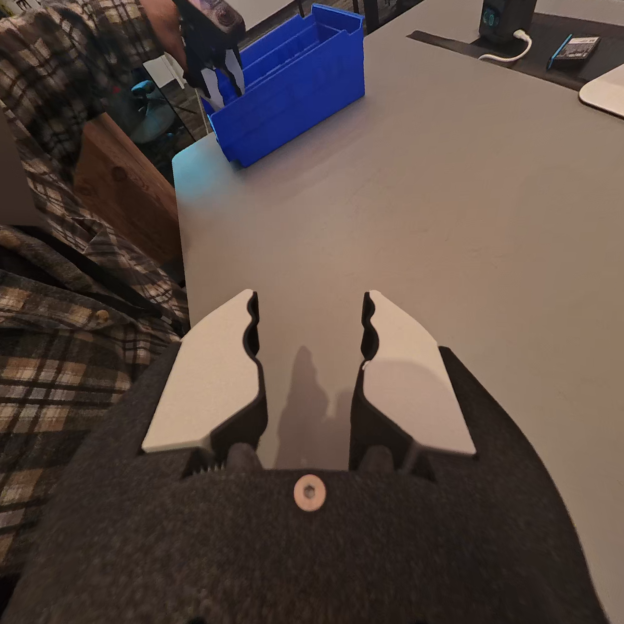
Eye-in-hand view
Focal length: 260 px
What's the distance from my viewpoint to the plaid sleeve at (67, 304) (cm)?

25.6

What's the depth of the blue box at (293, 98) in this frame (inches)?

17.5

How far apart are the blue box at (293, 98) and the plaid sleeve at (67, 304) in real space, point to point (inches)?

17.8

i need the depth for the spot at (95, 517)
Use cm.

4.9

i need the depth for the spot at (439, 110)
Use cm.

39.8

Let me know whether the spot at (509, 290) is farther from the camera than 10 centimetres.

yes

